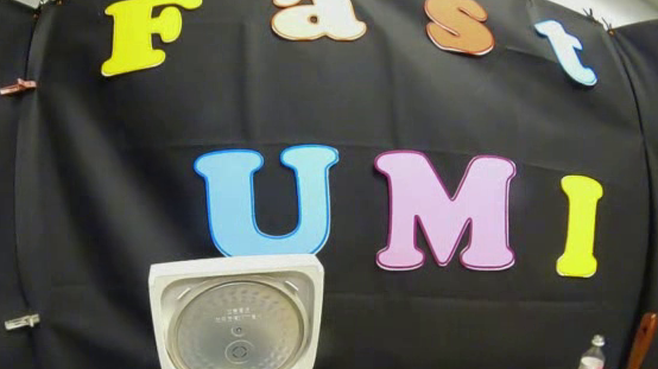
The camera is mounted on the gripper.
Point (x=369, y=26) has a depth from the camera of 915 mm.
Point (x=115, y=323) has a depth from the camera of 783 mm.
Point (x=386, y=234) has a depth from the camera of 864 mm.
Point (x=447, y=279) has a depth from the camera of 838 mm.
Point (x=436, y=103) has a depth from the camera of 880 mm.
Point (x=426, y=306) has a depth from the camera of 831 mm.
